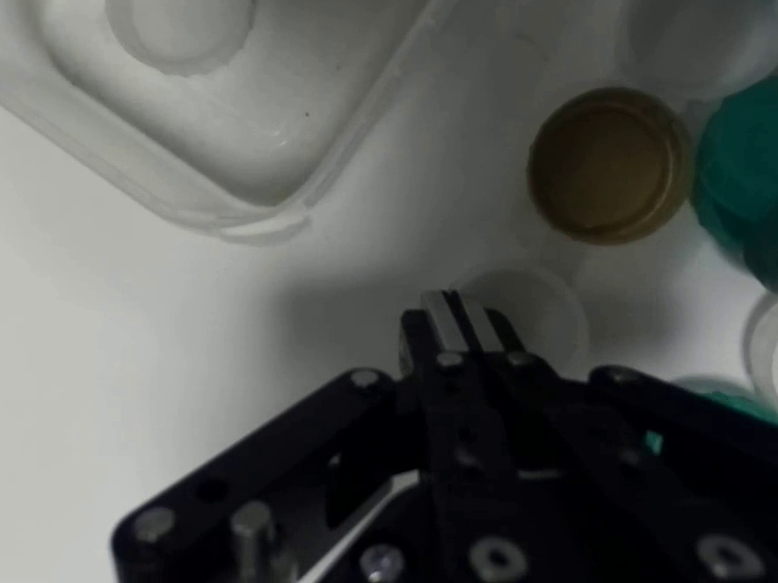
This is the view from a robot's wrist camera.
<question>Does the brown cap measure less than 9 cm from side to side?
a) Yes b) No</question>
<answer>a</answer>
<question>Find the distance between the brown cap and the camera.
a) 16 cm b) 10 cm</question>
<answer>a</answer>
